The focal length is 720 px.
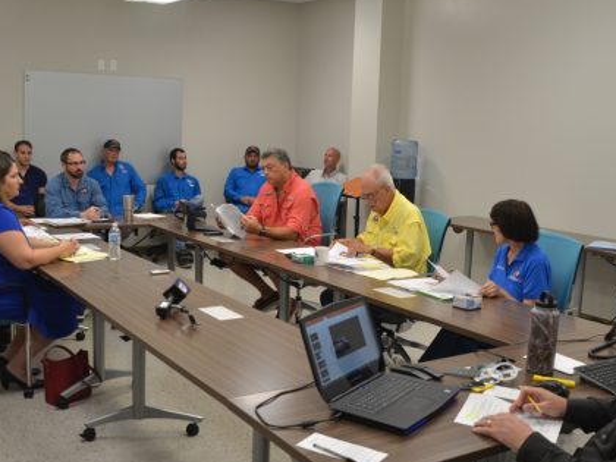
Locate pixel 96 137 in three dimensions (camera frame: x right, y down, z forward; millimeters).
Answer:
(-2216, -982, 7487)

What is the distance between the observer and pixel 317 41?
8.48m

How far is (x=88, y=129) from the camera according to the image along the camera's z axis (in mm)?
7434

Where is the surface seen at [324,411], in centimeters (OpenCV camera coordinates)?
(4, 48, 193)

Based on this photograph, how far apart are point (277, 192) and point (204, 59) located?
3678 mm

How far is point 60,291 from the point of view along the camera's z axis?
12.5 ft

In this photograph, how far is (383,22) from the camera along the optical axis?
278 inches

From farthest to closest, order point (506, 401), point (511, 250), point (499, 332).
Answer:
1. point (511, 250)
2. point (499, 332)
3. point (506, 401)

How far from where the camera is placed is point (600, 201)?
567 cm

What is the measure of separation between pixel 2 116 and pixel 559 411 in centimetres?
650

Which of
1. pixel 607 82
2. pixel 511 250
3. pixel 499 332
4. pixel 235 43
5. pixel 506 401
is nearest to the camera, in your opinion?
pixel 506 401

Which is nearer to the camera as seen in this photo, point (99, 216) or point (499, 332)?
point (499, 332)

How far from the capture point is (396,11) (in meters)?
7.15

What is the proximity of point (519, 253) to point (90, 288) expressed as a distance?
195 cm

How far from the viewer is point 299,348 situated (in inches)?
98.6

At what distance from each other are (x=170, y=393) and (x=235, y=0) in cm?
558

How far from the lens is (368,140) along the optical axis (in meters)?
7.31

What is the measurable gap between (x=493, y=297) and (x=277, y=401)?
59.8 inches

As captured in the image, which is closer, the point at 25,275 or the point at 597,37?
the point at 25,275

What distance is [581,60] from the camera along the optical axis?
5.71 metres

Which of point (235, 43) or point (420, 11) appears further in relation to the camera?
point (235, 43)

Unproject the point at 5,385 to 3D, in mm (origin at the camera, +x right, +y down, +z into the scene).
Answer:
(-1624, 825, 3868)

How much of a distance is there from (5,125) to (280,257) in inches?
166
